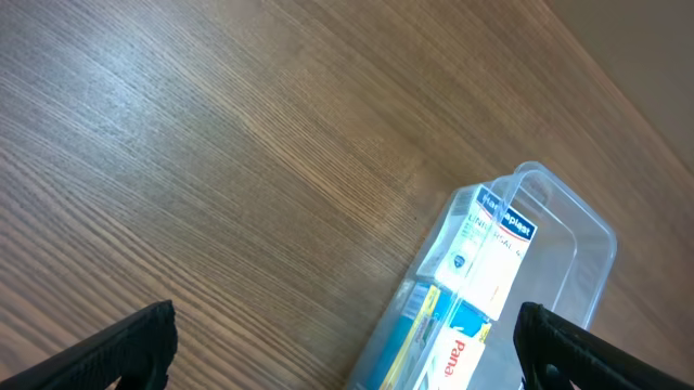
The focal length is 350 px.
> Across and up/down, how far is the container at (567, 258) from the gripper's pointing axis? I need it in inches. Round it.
9 in right; 5 in down.
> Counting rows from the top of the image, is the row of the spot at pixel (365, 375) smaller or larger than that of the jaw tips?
Larger.
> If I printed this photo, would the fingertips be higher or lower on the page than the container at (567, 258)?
Lower.
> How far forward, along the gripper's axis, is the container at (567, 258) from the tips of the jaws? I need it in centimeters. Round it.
Approx. 21 cm.
